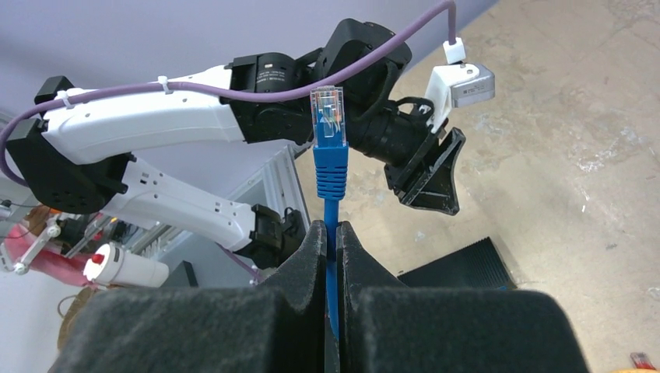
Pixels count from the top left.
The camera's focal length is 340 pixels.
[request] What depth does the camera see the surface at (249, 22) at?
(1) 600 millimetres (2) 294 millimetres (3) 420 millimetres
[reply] 1
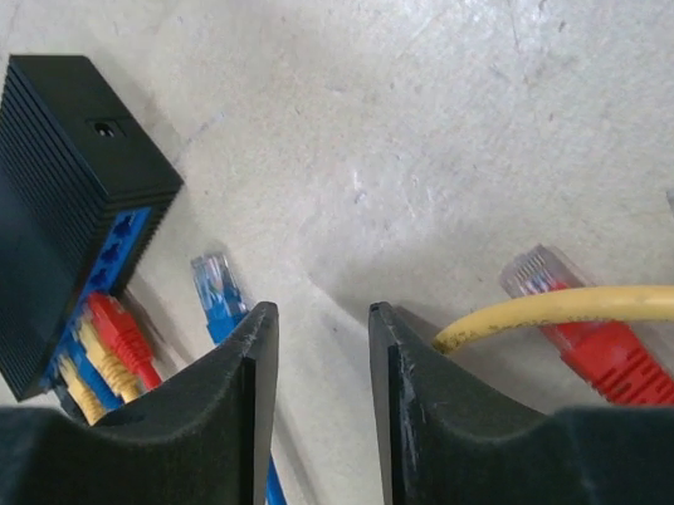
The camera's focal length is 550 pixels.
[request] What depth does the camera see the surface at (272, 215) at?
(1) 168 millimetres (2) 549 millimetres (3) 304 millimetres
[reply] 1
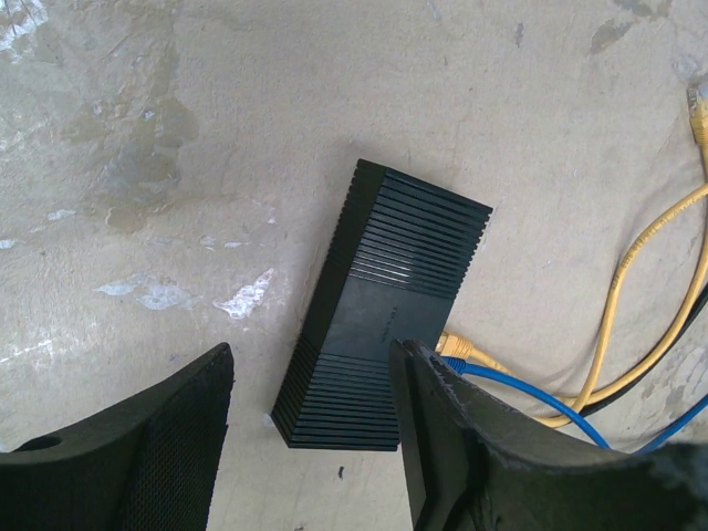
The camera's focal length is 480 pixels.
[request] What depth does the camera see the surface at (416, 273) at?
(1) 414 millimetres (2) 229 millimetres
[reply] 2
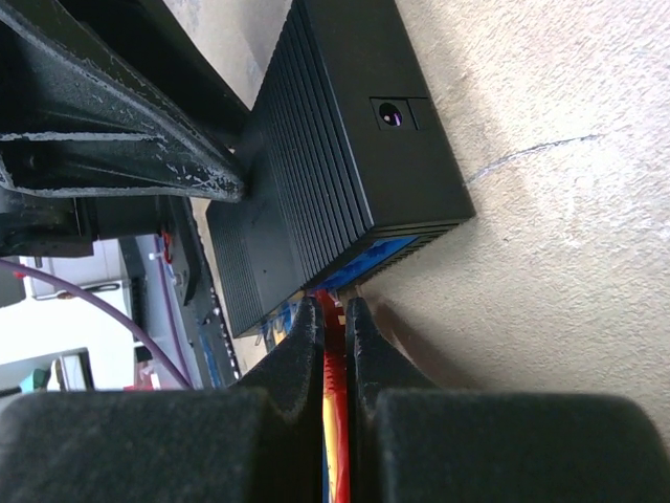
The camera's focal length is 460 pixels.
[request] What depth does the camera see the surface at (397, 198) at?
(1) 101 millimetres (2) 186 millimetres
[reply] 1
